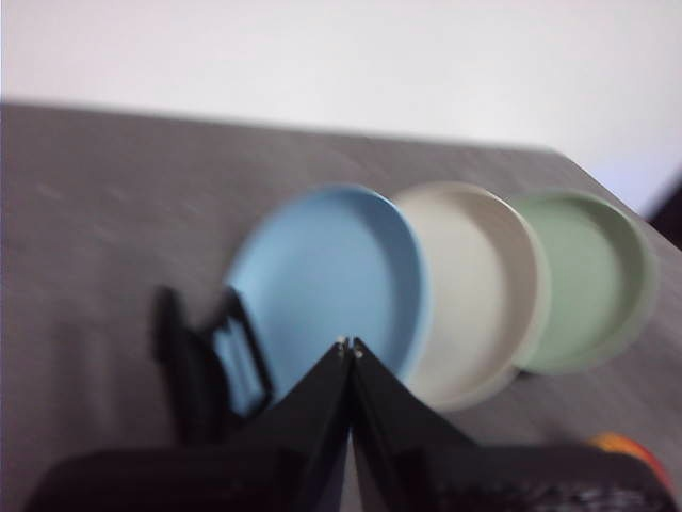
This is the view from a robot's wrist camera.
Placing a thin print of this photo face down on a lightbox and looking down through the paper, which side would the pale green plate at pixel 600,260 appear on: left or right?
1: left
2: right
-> 1
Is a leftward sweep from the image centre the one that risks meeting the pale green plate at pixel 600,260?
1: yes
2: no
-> 2
